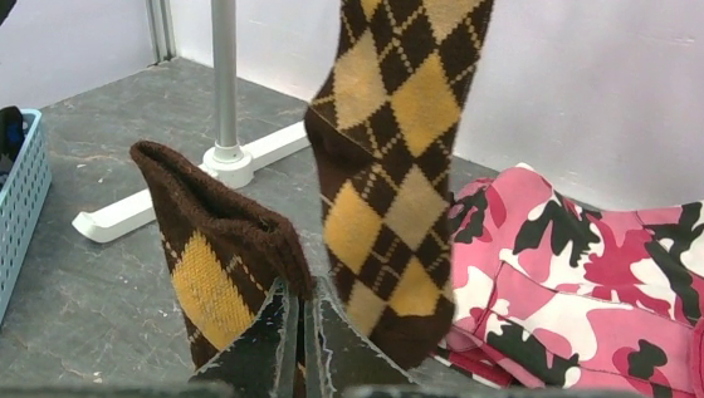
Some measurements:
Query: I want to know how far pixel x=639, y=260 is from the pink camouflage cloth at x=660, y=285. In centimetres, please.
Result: 3.1 cm
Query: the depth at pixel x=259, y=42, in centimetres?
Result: 86.2 cm
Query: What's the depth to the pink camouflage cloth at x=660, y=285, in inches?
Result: 18.8 in
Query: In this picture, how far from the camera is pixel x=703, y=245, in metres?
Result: 0.522 m
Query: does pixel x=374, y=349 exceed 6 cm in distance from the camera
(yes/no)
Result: yes
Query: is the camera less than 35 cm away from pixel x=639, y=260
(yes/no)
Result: no
